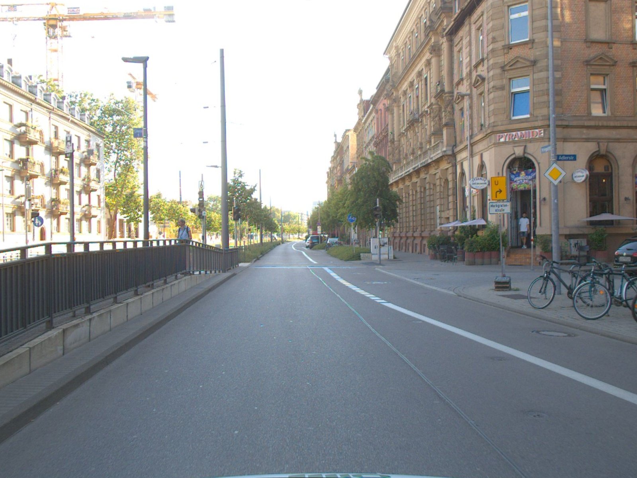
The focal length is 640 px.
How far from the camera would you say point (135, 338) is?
8.90m

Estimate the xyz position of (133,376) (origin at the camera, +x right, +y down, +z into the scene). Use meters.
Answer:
(-2.00, 1.41, 6.89)

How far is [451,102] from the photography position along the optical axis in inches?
1583

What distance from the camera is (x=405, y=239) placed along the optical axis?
57229 millimetres

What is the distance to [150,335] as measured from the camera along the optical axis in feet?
31.9

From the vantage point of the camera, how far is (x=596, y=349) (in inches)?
359

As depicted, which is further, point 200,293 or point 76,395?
point 200,293

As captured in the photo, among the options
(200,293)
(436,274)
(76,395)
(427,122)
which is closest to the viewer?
(76,395)

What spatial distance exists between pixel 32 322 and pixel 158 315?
178 inches

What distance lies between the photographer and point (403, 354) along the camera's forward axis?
8593 millimetres

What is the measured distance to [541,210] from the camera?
30522mm

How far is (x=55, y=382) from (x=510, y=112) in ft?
94.9

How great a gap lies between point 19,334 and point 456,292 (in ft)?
43.5

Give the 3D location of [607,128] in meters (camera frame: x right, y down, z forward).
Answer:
(13.80, -5.04, 30.95)

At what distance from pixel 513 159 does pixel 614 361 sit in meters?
24.6

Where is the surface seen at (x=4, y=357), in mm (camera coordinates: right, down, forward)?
(-2970, 1065, 6036)

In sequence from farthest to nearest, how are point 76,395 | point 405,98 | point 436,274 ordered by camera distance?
point 405,98
point 436,274
point 76,395

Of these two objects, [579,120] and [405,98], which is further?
[405,98]

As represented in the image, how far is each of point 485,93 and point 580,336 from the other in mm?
25261

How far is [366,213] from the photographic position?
44789 mm

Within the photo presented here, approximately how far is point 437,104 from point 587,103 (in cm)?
1399

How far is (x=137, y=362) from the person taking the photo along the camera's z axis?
7.70m
